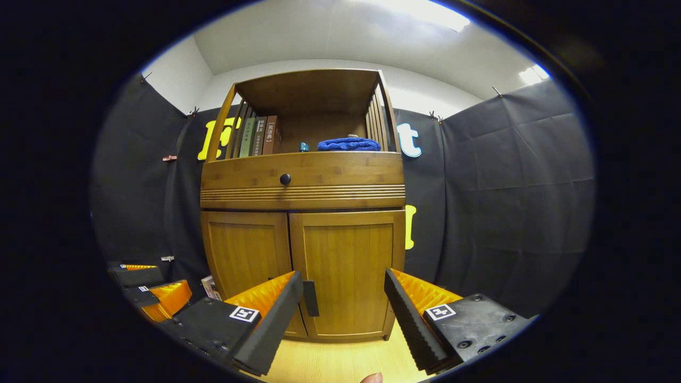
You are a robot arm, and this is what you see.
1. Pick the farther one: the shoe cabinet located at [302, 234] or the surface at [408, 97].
The surface at [408, 97].
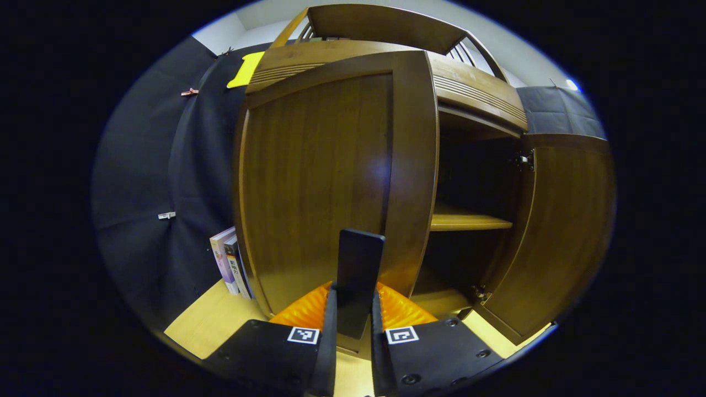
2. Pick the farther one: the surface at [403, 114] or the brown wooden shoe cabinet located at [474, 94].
The brown wooden shoe cabinet located at [474, 94].
